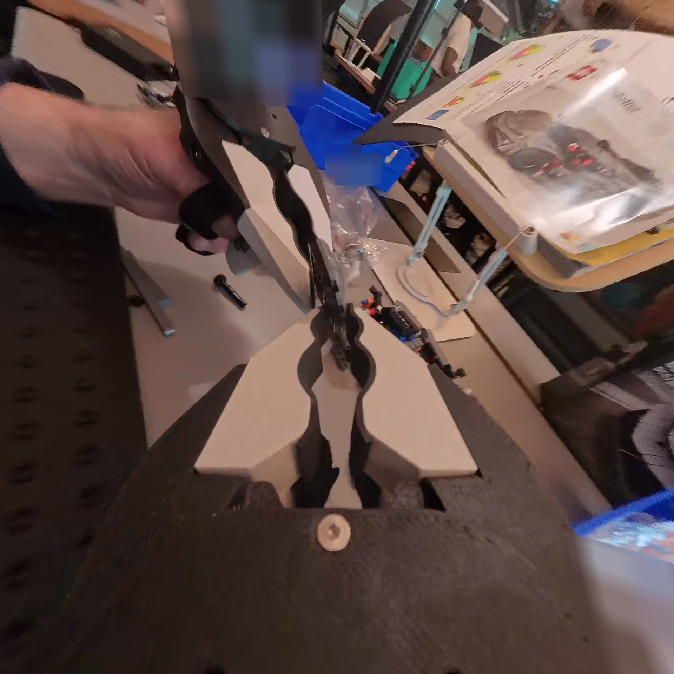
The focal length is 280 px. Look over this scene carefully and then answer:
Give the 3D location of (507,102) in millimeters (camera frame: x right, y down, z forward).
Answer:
(223, -307, 371)

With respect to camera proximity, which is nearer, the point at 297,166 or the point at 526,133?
the point at 297,166

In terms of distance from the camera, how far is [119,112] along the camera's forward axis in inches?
7.07

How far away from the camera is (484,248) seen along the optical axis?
7.211ft

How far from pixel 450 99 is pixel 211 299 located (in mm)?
504

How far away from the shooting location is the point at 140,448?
6.74 inches

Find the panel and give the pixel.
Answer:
(339, 350)

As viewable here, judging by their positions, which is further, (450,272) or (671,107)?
(450,272)

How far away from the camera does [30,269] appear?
197 mm

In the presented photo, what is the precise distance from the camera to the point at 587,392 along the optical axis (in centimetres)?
39.6

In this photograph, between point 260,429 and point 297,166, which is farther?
point 297,166

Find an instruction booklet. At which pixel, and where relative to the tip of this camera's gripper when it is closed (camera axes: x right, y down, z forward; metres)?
(547,127), offset (0.248, -0.233, 0.183)

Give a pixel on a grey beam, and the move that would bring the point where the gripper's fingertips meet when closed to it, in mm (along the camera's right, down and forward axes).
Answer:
(149, 291), offset (-163, -24, 93)

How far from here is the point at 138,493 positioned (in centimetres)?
5.9

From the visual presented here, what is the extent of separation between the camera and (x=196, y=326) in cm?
25.2

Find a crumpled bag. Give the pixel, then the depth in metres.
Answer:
(354, 226), 0.434 metres

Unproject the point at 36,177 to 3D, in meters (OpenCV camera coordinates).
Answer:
(-0.209, -0.111, 0.196)

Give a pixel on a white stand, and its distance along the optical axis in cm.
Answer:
(419,281), 48.6 cm

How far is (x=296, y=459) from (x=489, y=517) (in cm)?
4.2

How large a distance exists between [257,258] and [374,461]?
139mm

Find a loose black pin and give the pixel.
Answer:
(230, 290)

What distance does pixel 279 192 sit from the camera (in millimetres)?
185

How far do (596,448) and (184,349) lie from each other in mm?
533
